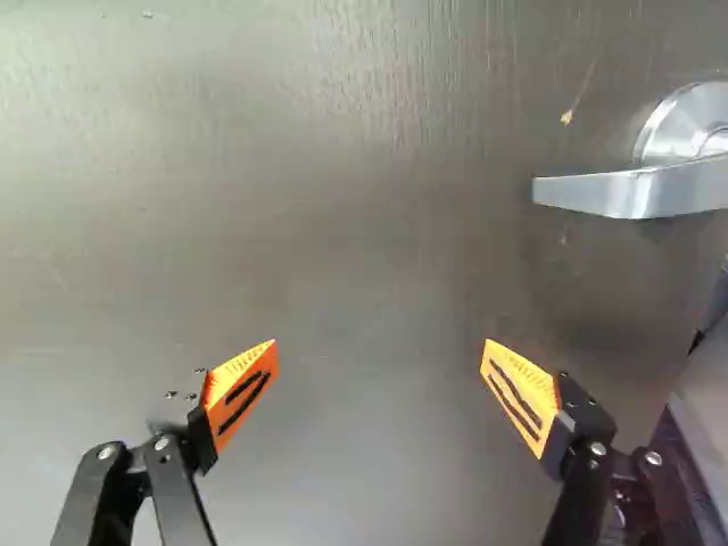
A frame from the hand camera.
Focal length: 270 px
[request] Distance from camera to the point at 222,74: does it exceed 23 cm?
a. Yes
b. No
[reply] b.
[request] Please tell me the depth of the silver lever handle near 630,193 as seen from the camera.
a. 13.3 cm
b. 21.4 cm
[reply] a.
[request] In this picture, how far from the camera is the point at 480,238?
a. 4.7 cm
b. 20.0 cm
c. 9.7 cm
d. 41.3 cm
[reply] b.
